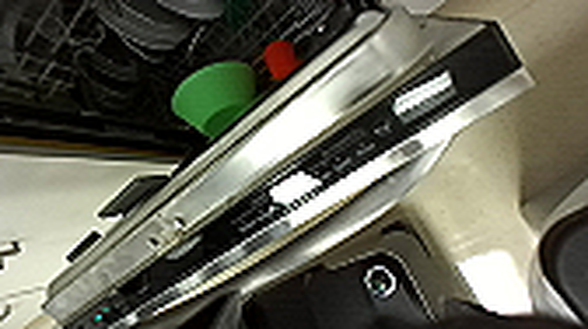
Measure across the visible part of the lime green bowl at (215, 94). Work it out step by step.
Real size ≈ 17.0 cm
Edges: (189, 121), (246, 64)
Apparent size = √((246 - 189)² + (121 - 64)²) = 81 px
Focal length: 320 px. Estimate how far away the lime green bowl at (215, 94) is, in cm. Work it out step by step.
Depth = focal length × real size / apparent size = 320 × 17.0 / 81 = 67.2 cm
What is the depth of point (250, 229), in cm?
28.0
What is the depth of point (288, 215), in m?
0.267
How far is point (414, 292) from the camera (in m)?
0.576
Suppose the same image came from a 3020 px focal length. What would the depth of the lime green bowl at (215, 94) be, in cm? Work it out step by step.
Depth = focal length × real size / apparent size = 3020 × 17.0 / 81 = 633.8 cm
